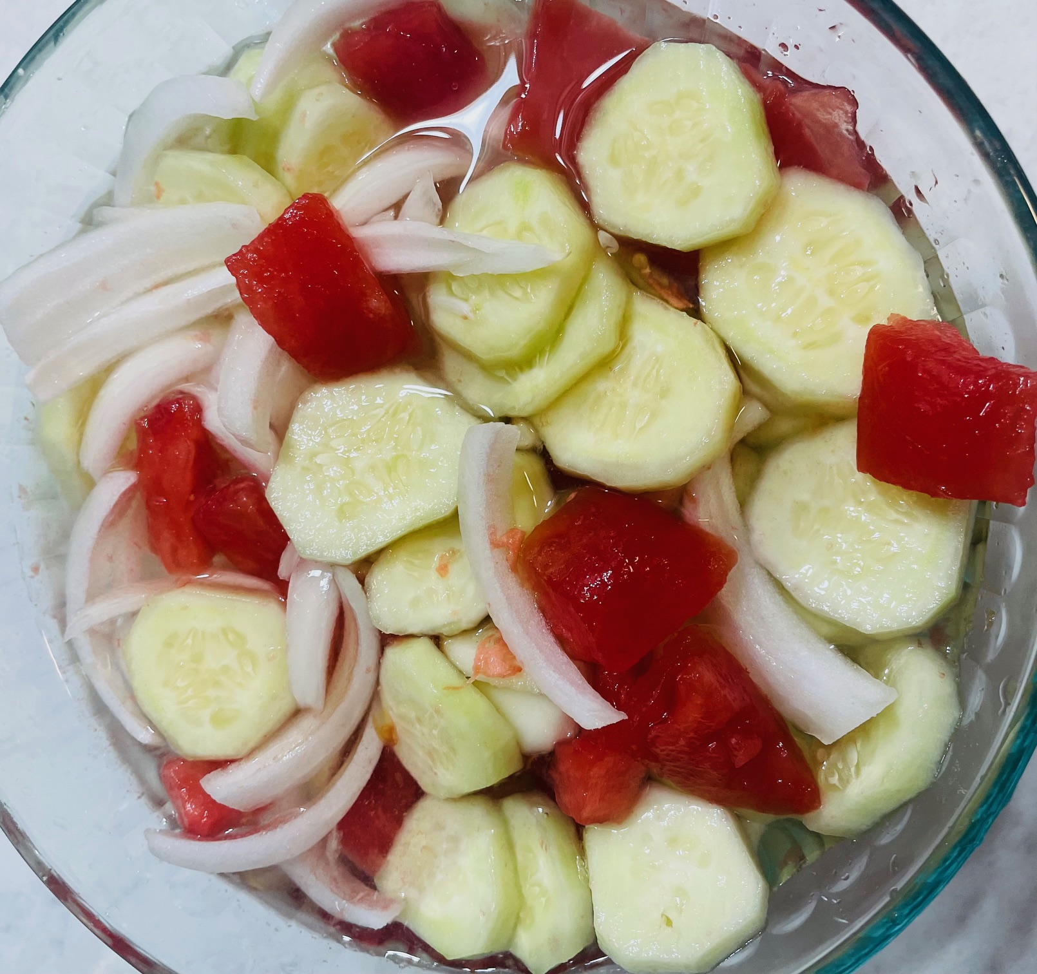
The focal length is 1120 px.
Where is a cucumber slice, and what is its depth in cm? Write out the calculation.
Pixel: (811, 292)
Edge pixels: (759, 391), (863, 194)
Size in the image = √((863 − 759)² + (391 − 194)²) = 223 px
Physical size ≈ 4.3 cm
Depth = focal length × physical size ÷ size in the image = 1120 × 4.3 ÷ 223 = 21.6 cm
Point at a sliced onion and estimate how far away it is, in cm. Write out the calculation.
Pixel: (505, 583)
Edge pixels: (466, 433), (582, 726)
Size in the image = √((582 − 466)² + (726 − 433)²) = 315 px
Physical size ≈ 6.2 cm
Depth = focal length × physical size ÷ size in the image = 1120 × 6.2 ÷ 315 = 22.0 cm
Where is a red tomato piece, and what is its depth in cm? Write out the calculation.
Pixel: (620, 574)
Edge pixels: (521, 574), (732, 566)
Size in the image = √((732 − 521)² + (574 − 566)²) = 211 px
Physical size ≈ 4.0 cm
Depth = focal length × physical size ÷ size in the image = 1120 × 4.0 ÷ 211 = 21.2 cm
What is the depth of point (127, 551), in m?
0.258
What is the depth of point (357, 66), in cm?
24.4
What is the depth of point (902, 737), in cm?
22.1
